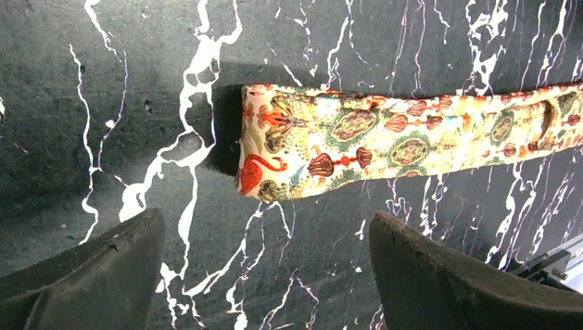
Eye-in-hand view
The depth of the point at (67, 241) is 161 millimetres.
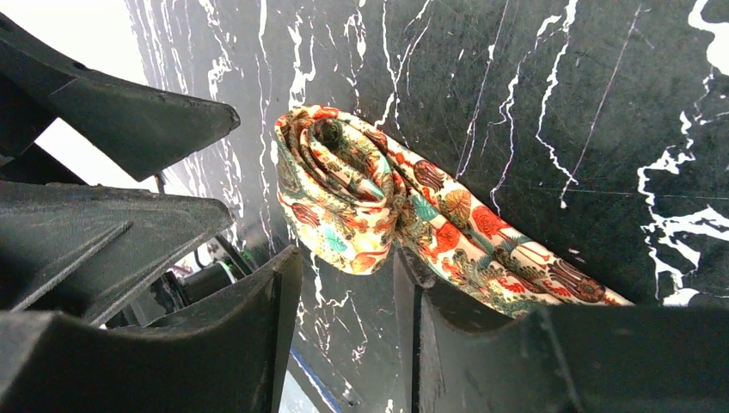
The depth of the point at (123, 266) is 143 millimetres.
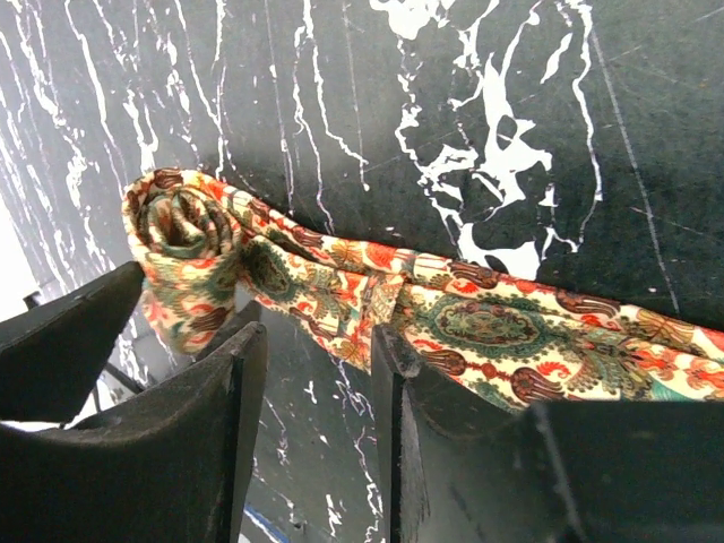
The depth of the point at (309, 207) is 208 millimetres.
